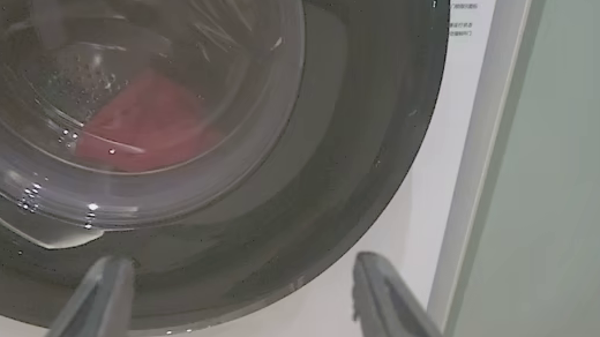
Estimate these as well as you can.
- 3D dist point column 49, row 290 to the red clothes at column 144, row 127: 16.7 cm
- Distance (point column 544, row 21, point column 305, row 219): 24.7 cm
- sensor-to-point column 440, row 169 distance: 51.2 cm
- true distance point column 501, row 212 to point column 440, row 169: 9.1 cm
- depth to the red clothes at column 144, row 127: 47.8 cm
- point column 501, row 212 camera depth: 55.4 cm
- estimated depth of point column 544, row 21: 46.9 cm
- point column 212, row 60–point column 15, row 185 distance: 20.4 cm
